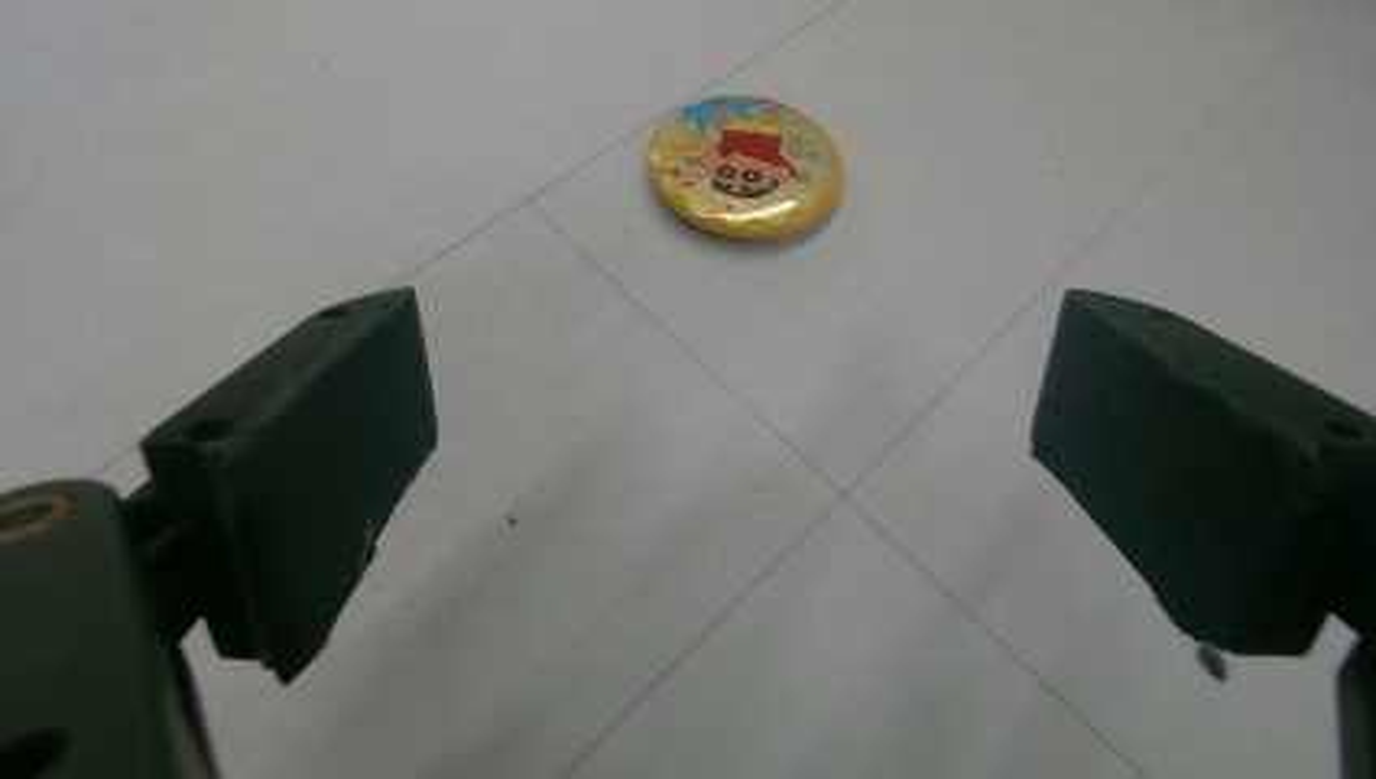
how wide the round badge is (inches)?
Close to 1.7 inches.

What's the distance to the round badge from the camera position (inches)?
6.2 inches from the camera.

